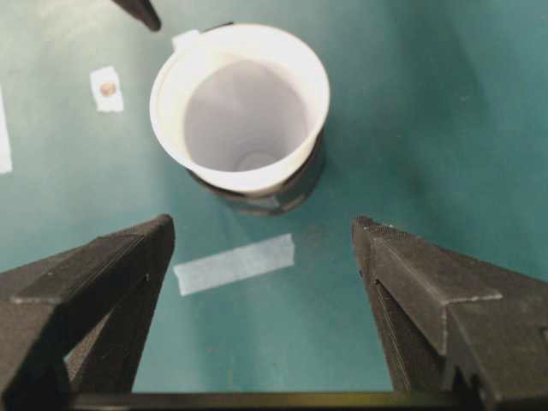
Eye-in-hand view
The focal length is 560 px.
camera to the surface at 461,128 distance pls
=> approximately 315 millimeters
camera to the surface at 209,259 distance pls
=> approximately 319 millimeters
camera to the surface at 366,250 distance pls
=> approximately 141 millimeters
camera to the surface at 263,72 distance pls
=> approximately 272 millimeters
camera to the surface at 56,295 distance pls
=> approximately 92 millimeters
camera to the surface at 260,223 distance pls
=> approximately 319 millimeters
